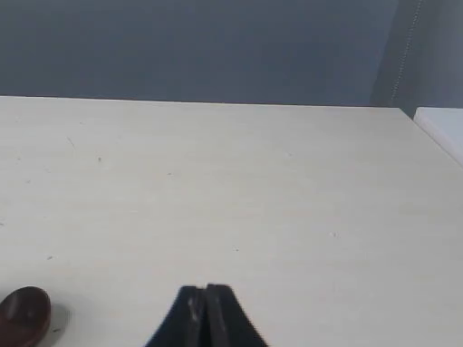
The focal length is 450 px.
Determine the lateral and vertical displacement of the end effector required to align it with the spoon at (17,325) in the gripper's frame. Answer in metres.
left 0.128 m, then down 0.117 m
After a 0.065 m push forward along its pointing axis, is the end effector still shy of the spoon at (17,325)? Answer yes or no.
yes
